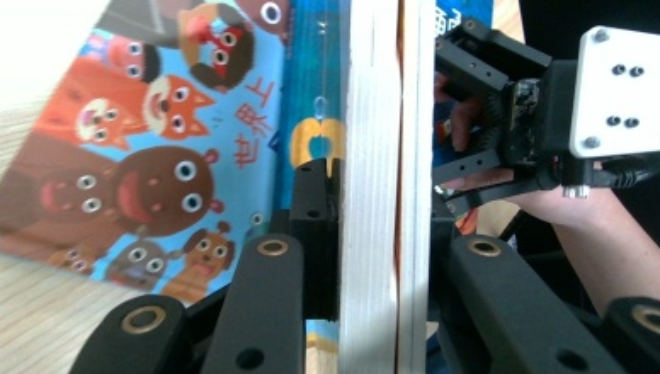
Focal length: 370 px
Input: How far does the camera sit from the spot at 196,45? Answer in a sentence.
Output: The camera's distance to the spot at 196,45 comes out to 17.6 cm.
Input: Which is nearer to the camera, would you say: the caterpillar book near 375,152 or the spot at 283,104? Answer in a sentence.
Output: The nearer to the camera, of the caterpillar book near 375,152 and the spot at 283,104, is the caterpillar book near 375,152.
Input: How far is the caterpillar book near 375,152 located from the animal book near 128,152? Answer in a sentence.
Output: In the real scene, the caterpillar book near 375,152 and the animal book near 128,152 are separated by 13.2 cm, point to point.
